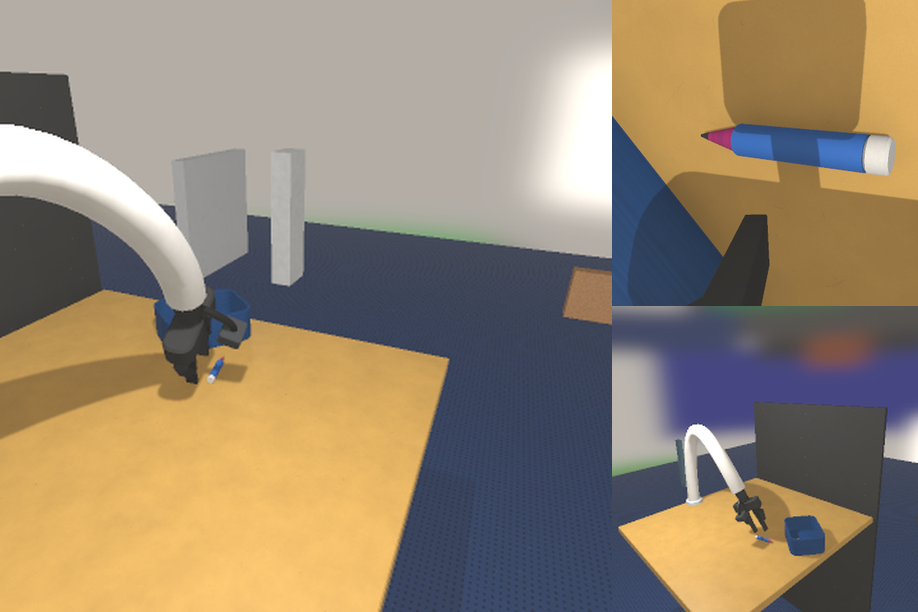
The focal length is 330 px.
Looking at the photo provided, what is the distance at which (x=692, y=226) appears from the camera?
0.640 feet

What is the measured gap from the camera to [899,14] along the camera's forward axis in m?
0.096

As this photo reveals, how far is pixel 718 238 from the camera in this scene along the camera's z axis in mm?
192

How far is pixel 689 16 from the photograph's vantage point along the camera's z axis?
14.1 cm

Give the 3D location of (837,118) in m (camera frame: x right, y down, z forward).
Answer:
(0.028, -0.013, 0.122)

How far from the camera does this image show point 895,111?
108mm

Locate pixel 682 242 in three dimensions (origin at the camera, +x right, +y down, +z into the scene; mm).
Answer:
(-44, 49, 187)

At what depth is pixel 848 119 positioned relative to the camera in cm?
11.9

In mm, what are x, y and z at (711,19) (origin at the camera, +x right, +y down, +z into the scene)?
(-21, -54, 136)

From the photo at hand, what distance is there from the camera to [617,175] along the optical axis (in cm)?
18.4

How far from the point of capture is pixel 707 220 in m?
0.191

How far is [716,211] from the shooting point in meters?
0.183
